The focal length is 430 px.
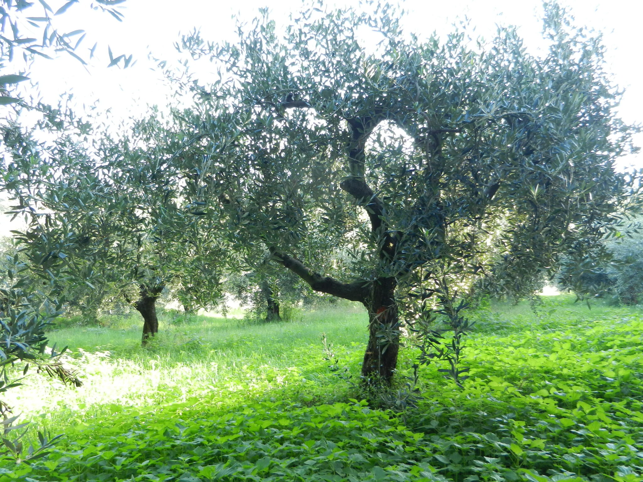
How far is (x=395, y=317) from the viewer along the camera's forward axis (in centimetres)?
647

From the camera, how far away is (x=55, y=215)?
4441 mm

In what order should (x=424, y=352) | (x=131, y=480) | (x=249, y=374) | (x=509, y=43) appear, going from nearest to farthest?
(x=131, y=480) → (x=424, y=352) → (x=509, y=43) → (x=249, y=374)

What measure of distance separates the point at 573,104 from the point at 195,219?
4.63m

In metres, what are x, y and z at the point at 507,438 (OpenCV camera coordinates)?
(2.09, 2.23, 4.82)

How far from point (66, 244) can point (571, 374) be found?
7.75 meters

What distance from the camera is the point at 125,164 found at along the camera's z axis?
5.44m

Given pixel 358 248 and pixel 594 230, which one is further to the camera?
pixel 358 248

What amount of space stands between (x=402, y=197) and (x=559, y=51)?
3186 mm

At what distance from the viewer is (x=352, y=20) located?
6.20 meters

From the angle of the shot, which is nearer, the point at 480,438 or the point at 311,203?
the point at 480,438

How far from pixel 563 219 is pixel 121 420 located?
6.82 m

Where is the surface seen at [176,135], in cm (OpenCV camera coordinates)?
(-187, -137, 553)

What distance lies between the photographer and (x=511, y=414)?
5539mm

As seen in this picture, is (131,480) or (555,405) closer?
(131,480)

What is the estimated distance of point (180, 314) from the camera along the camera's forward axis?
81.1 feet

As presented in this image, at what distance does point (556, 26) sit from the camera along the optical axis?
6.13 metres

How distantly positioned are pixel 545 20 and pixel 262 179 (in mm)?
4775

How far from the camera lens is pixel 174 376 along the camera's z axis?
10891 mm

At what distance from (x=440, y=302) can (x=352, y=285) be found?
2.19m

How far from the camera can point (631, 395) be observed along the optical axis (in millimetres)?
6594

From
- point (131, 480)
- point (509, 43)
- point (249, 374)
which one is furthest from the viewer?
point (249, 374)

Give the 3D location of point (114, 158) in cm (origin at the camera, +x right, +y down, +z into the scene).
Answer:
(-298, -118, 614)
